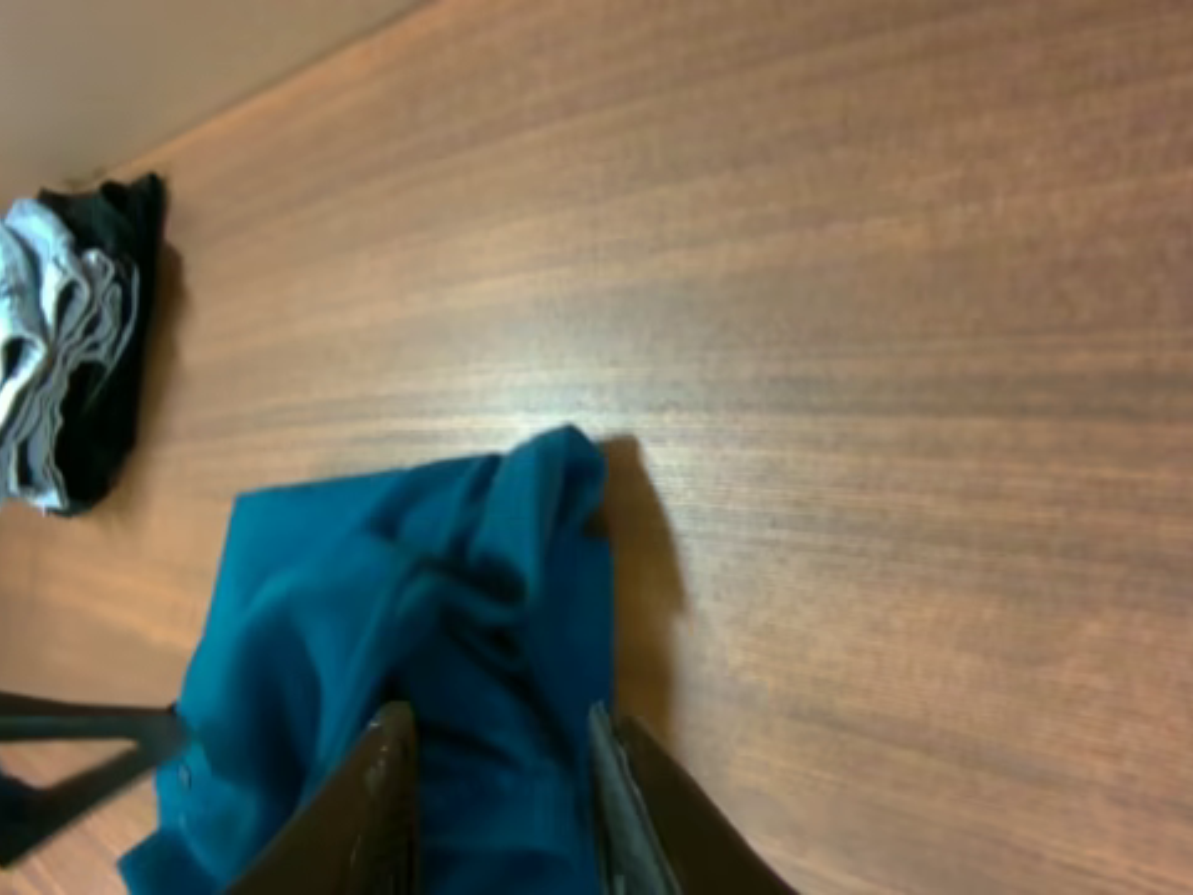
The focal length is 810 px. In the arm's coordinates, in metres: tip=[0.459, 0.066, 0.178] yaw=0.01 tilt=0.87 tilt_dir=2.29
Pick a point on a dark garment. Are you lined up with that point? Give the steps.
Dark garment: at (416, 582)
Spot straight below the gripper: (915, 656)
Gap right in the image ≈ -0.140 m
Gap up in the image ≈ 0.022 m
Image right, in the arm's axes = (cos(yaw), sin(yaw)) = (cos(0.01), sin(0.01)) = (1.000, 0.010)
Image up, in the arm's axes = (-sin(yaw), cos(yaw)) = (-0.010, 1.000)
Move = gap right × image right + gap up × image up = -0.140 × (1.000, 0.010) + 0.022 × (-0.010, 1.000) = (-0.140, 0.021) m
New position = tip + move = (0.459, 0.066) + (-0.140, 0.021) = (0.319, 0.087) m
Length of the move = √((-0.140)² + 0.021²) = 0.142 m
Lined up (within 0.02 m)? 0.142 ≥ 0.02, so no
